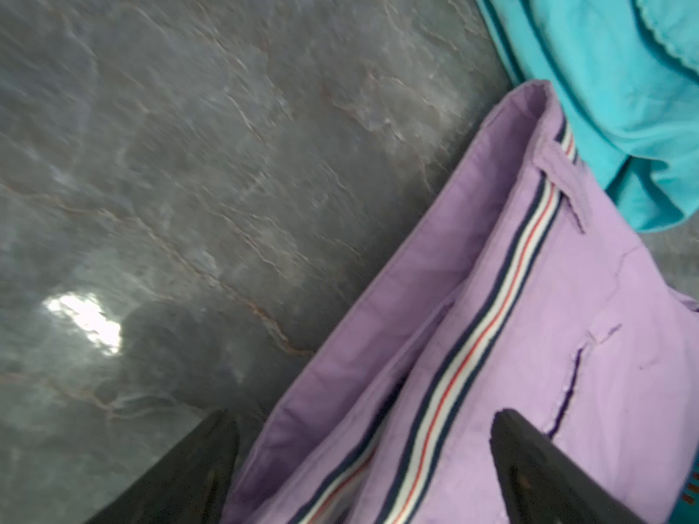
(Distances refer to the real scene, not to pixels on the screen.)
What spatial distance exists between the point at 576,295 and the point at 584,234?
0.027m

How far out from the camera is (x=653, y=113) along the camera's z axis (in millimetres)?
120

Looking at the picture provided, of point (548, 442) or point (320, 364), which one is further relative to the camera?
point (320, 364)

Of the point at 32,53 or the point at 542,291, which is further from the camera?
the point at 542,291

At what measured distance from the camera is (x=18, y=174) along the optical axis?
0.079 metres

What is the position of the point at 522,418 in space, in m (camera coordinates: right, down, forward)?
(0.050, 0.042, 0.083)

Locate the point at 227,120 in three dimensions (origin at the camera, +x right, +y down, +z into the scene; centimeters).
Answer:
(-3.9, -4.3, 9.5)

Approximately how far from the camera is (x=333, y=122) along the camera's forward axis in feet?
0.353

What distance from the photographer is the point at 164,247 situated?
9.3cm

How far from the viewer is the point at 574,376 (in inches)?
5.91

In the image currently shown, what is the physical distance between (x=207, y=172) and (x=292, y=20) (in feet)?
0.184

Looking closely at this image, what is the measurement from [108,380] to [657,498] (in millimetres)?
315

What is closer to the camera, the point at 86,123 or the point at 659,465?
the point at 86,123

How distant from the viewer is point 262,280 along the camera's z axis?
106mm

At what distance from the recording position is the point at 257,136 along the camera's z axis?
99mm

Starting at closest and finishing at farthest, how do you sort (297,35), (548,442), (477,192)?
1. (548,442)
2. (297,35)
3. (477,192)

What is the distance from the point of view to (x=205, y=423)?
0.257 feet

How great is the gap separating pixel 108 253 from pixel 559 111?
16.4 centimetres

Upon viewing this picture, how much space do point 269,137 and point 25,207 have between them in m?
0.068

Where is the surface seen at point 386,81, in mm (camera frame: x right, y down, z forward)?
(15, -66, 113)

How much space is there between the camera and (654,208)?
0.139m

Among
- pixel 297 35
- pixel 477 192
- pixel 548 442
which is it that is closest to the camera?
pixel 548 442

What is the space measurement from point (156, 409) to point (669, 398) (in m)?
0.292
